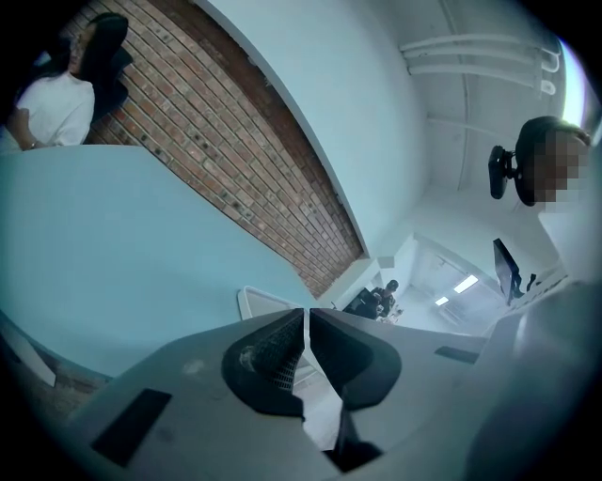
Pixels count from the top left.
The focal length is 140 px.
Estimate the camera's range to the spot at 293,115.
About 65cm from the camera.
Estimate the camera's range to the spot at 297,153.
It's 83cm away.
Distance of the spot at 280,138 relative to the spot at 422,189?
My estimate is 220cm.
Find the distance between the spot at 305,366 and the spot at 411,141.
Just about 197cm.
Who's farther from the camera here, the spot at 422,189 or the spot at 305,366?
The spot at 422,189, I'd say.
